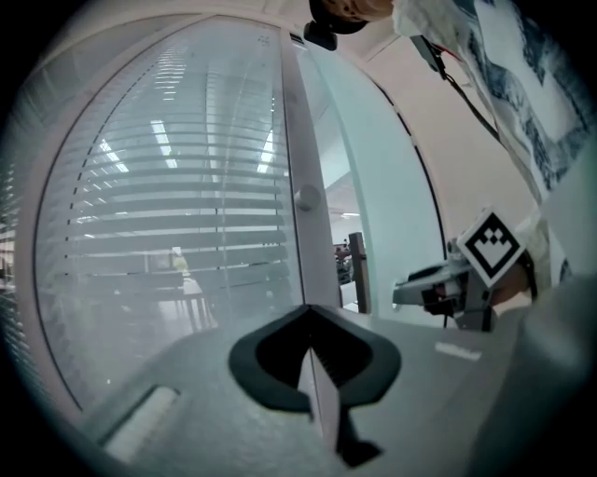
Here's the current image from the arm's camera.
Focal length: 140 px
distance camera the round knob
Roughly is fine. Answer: ~152 mm
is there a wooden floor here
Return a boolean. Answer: False
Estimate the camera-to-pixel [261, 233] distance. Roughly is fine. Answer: ~142 mm
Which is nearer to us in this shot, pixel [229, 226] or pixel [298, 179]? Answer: Pixel [229, 226]
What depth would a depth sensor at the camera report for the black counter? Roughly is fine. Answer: Not in frame
